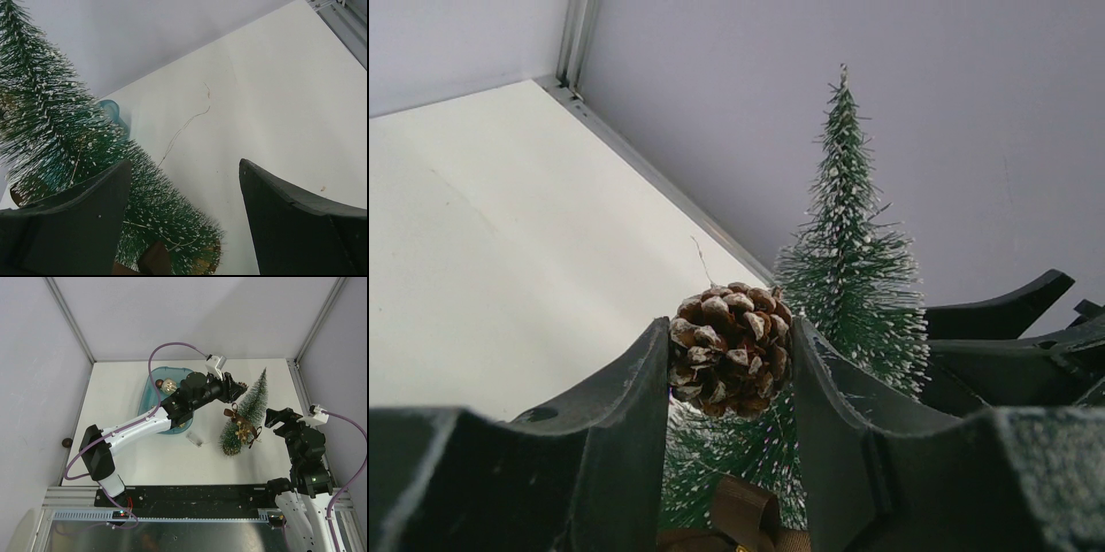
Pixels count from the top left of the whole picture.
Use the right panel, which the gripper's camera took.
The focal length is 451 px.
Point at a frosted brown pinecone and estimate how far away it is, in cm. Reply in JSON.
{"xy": [731, 348], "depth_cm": 12.9}
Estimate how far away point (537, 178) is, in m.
0.575
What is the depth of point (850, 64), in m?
0.529
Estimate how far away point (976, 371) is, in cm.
22.1
